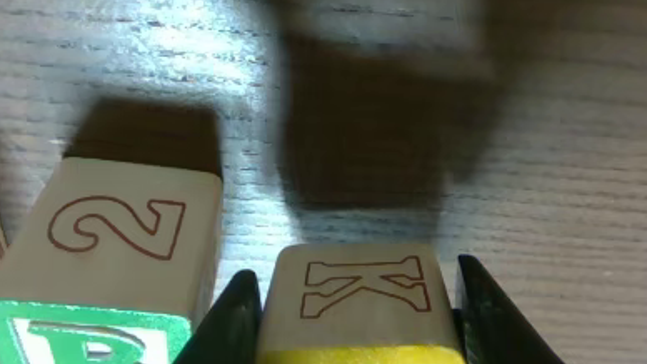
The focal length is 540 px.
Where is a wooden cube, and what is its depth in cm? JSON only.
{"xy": [97, 303], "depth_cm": 8.0}
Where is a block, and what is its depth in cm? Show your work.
Location: (359, 353)
Edges: (260, 330), (456, 330)
Size in pixels = 456 − 260 = 196 px
Actual size ≈ 2.9 cm
Distance = focal length × actual size ÷ size in pixels = 540 × 2.9 ÷ 196 = 8.0 cm
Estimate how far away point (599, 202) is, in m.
0.11
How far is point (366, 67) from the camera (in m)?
0.09
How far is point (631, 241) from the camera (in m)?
0.12
